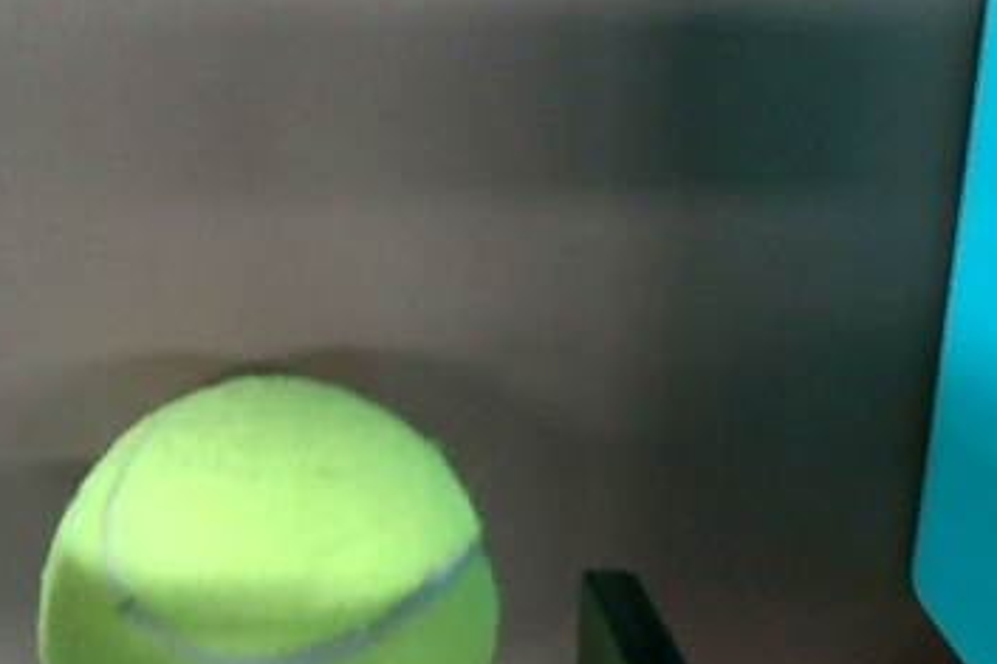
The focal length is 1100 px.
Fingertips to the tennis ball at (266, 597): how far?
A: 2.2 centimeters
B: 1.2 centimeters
B: 1.2 centimeters
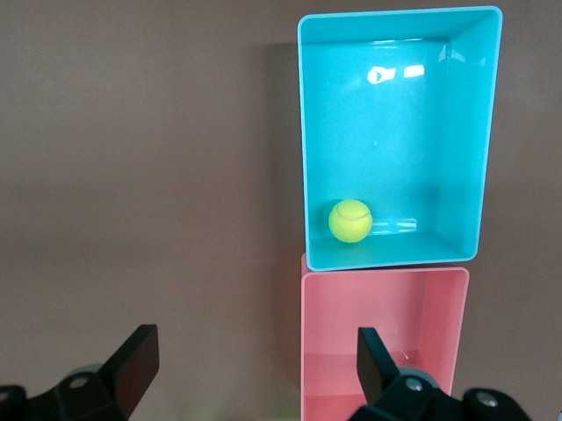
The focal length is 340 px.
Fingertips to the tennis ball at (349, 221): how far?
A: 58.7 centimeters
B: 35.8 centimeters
B: 35.8 centimeters
